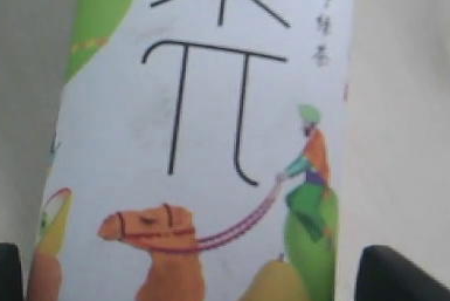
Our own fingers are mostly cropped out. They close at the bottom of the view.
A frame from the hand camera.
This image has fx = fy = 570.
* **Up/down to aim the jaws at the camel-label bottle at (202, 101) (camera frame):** up
